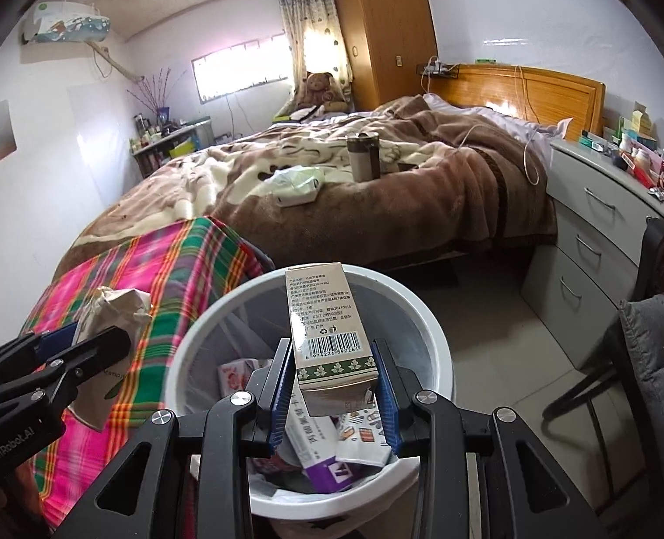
Give the range difference of the point at 275,53 relative to the point at 110,242.

131.7 cm

Estimate how far the point at 333,210 lies from the point at 467,215 in the physical scene.

32.6 cm

How far into the scene is the point at 467,215, counting from the camera?

59.1 cm

Of the point at 171,390 and the point at 390,83, which sits deeper in the scene?

the point at 390,83

Now determine: the point at 333,210 or the point at 475,80, which is farther from the camera?

the point at 475,80

